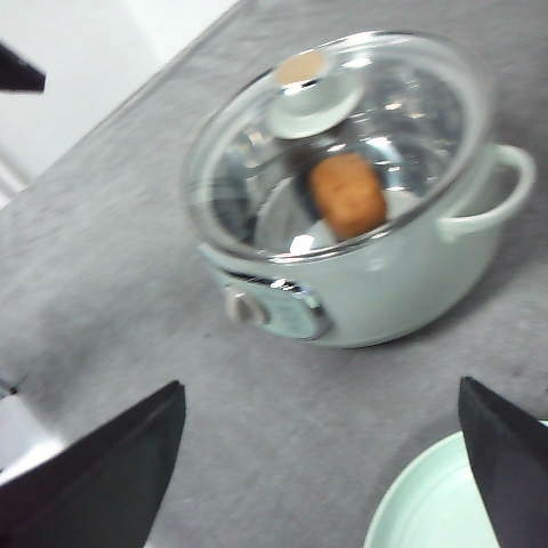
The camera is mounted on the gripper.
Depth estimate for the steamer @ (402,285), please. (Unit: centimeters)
about 34.7 cm
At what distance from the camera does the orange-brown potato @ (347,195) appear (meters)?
about 0.400 m
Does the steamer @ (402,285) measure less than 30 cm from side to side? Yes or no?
yes
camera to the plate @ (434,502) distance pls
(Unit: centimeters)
about 33.2 cm
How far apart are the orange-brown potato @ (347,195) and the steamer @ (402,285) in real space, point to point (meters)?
about 0.094 m
